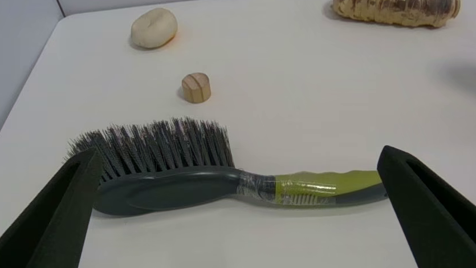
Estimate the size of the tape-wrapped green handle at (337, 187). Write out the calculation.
Physical span ≈ 8.1 cm
Endpoints: (275, 190), (373, 186)
Span in pixels = √((373 - 275)² + (190 - 186)²) = 98 px
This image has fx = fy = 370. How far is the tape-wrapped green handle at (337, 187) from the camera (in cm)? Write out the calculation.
Distance from the camera = focal length × physical span / span in pixels = 370 × 8.1 / 98 = 30.6 cm
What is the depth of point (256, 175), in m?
0.32
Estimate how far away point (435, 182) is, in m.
0.10
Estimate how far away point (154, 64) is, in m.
0.50
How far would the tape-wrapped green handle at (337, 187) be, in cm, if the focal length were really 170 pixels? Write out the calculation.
Distance from the camera = focal length × physical span / span in pixels = 170 × 8.1 / 98 = 14.1 cm
